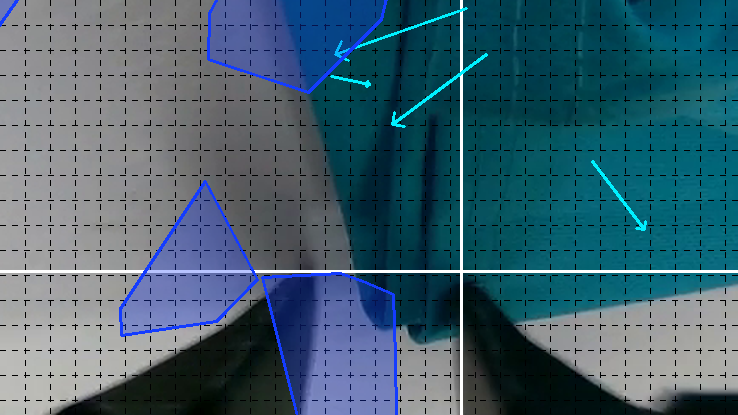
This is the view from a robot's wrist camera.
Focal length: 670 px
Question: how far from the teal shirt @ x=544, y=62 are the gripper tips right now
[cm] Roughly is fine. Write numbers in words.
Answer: Six centimetres

